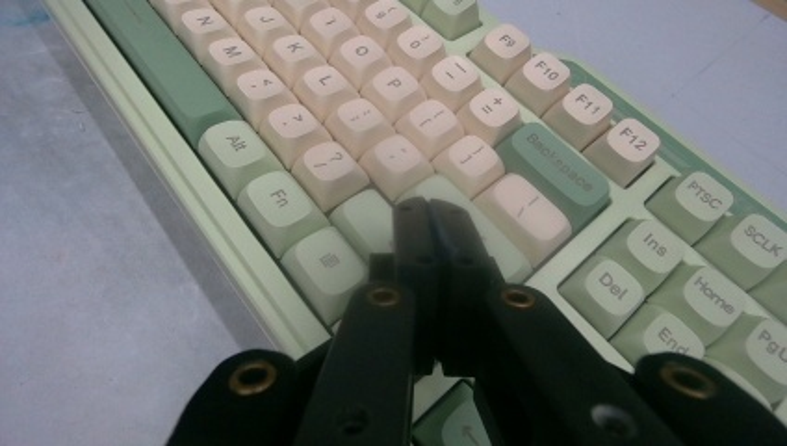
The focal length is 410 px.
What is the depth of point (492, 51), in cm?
14.7
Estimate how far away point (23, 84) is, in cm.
15.3
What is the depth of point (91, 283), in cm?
12.0
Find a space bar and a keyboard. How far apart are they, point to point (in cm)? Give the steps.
Space bar: pixel (197, 106), depth: about 12.4 cm
Keyboard: pixel (312, 110), depth: about 13.4 cm
Gap in the image plane: about 3.4 cm
Depth gap = 13.4 - 12.4 = 1.0 cm
Straight-line distance = sqrt(gap in the image plane^2 + depth gap^2) = sqrt(3.4^2 + 1.0^2) = 3.5 cm
